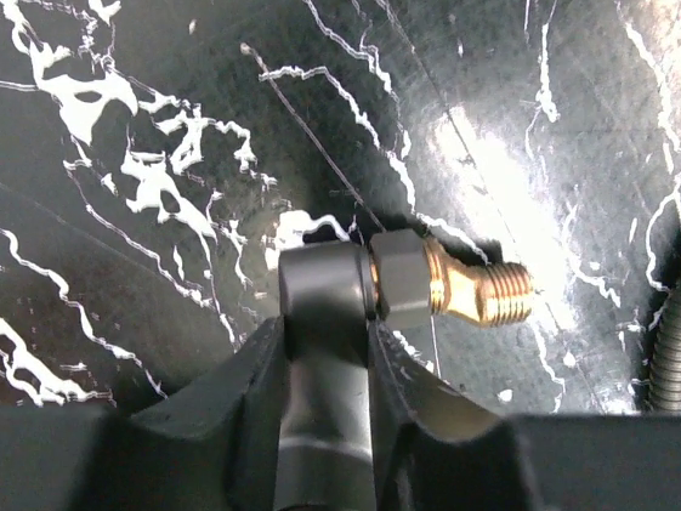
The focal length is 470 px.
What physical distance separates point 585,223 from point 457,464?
0.136 m

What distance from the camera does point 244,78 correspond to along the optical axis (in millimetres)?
151

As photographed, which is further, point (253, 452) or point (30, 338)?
point (30, 338)

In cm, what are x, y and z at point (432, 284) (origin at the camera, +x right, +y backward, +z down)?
(2.7, -14.1, 0.9)

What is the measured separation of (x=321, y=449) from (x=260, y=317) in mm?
67

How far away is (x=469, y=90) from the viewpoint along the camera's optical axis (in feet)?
0.485

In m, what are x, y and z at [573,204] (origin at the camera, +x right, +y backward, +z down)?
(0.077, -0.157, -0.017)

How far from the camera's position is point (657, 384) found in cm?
16.9

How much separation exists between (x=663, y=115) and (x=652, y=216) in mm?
32

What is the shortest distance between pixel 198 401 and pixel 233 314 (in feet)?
0.329

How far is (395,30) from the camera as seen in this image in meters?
0.144

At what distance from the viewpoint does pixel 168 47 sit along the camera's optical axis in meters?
0.150

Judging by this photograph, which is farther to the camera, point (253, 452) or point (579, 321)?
point (579, 321)

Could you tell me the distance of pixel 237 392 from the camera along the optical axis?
86 mm

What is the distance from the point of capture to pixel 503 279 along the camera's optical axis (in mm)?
148

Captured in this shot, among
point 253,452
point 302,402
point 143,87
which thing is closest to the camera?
point 253,452

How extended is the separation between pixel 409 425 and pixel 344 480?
5.9 cm

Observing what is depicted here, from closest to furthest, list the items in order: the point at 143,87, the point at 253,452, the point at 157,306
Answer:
the point at 253,452, the point at 143,87, the point at 157,306

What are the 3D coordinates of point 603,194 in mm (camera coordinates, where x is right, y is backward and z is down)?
(86, -155, -20)

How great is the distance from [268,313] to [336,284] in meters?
0.051

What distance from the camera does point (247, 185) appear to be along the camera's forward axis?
0.534ft

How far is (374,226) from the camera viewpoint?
0.164 metres

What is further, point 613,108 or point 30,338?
point 30,338
